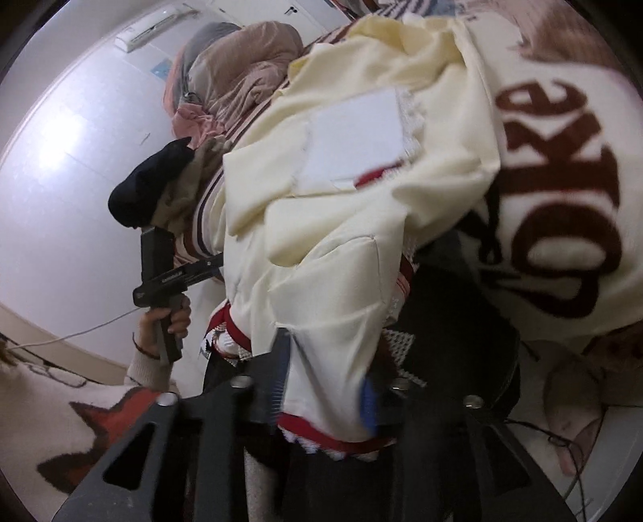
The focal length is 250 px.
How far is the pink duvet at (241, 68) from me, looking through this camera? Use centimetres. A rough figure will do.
62 centimetres.
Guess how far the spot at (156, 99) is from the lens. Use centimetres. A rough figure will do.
170 centimetres.
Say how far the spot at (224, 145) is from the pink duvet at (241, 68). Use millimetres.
423 millimetres.
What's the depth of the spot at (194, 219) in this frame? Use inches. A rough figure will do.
17 inches.
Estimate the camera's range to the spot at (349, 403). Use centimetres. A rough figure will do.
9 centimetres.
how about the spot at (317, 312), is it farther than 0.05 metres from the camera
Yes.
